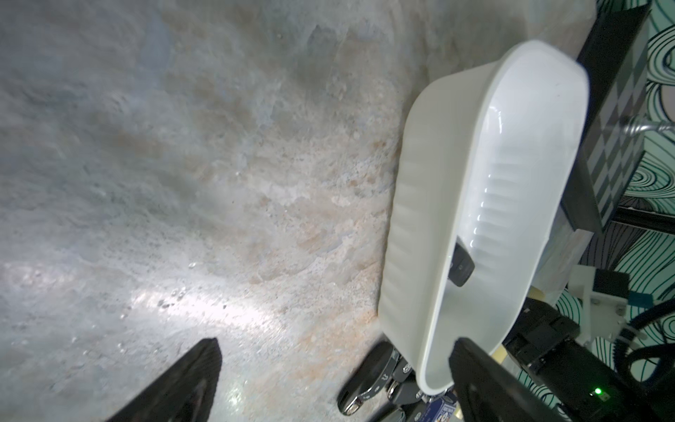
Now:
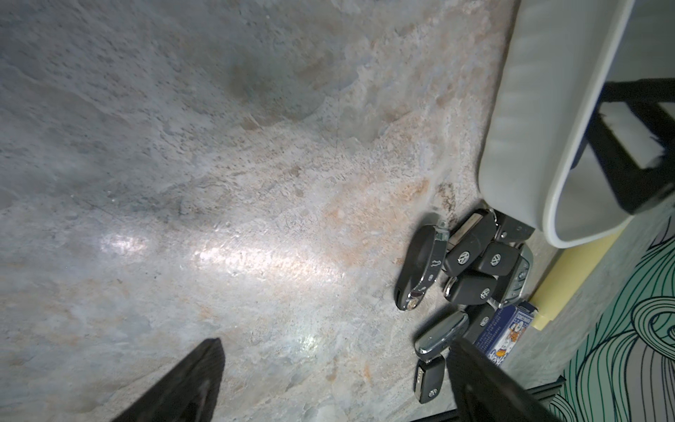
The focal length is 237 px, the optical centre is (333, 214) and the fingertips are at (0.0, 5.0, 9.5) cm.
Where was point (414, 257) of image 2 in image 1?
[370, 367]
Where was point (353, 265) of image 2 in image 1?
[316, 378]
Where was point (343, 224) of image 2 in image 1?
[314, 346]
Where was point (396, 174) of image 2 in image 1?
[360, 304]
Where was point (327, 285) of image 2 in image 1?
[291, 398]
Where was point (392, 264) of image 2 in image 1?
[348, 374]
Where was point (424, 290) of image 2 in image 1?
[367, 397]
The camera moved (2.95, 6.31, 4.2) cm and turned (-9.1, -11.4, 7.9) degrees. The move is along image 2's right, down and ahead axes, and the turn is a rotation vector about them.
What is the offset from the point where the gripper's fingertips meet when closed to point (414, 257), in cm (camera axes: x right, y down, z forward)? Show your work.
Same point in image 1: (370, 367)
Lens distortion: small, but non-square pixels can throw off triangulation
Depth ≈ 19.8 cm
Right of the camera ≈ 6.8 cm
Down from the camera ≈ 3.4 cm
From the fingertips = (right, down, depth) − fingertips = (6.8, 3.4, 19.8) − (0.0, 5.0, 9.5) = (6.8, -1.6, 10.3) cm
Between the fingers? no
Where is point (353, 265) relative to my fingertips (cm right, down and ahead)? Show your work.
Same point in image 1: (316, 378)
Lens distortion: small, but non-square pixels can throw off triangulation
Depth ≈ 18.6 cm
Right of the camera ≈ 1.6 cm
Down from the camera ≈ 3.8 cm
From the fingertips = (right, down, depth) − fingertips = (1.6, 3.8, 18.6) − (0.0, 5.0, 9.5) = (1.6, -1.2, 9.1) cm
Between the fingers? no
